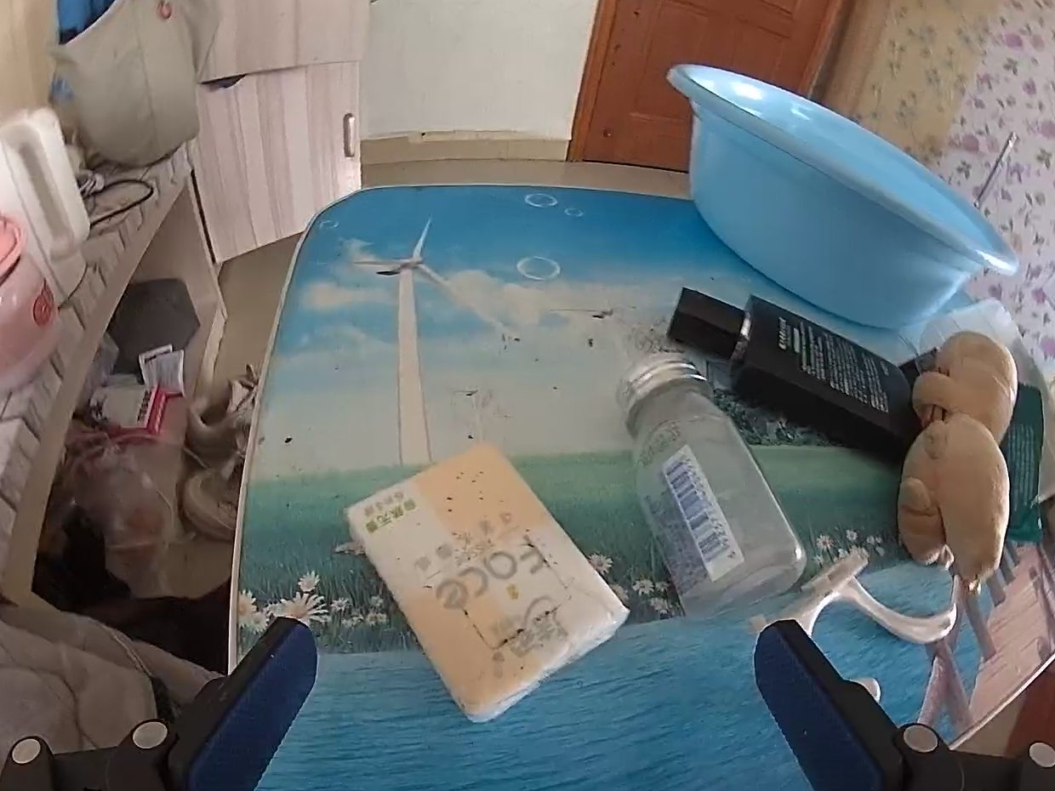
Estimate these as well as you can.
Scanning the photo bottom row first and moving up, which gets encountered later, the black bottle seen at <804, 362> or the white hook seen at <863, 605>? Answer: the black bottle
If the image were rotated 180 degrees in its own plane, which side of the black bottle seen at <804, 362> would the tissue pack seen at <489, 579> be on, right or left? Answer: right
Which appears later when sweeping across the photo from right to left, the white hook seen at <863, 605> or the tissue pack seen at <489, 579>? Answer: the tissue pack
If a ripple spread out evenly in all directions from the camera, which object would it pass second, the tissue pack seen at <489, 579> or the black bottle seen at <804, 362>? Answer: the black bottle
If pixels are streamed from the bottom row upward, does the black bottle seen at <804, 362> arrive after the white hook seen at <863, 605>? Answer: yes
